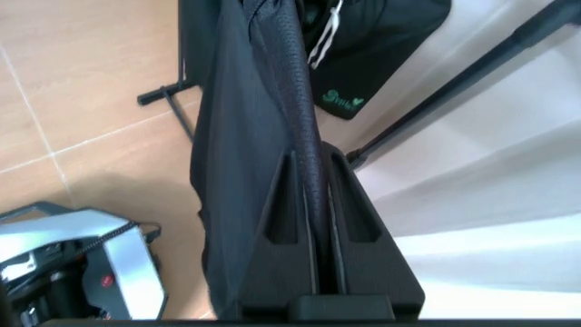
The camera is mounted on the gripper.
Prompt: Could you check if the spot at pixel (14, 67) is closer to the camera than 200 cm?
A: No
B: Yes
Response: B: Yes

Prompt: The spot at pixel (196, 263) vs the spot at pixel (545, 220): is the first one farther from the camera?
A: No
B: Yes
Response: B: Yes

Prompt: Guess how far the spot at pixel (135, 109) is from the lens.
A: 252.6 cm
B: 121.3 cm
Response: B: 121.3 cm

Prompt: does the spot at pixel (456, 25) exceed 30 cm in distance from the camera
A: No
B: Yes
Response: B: Yes

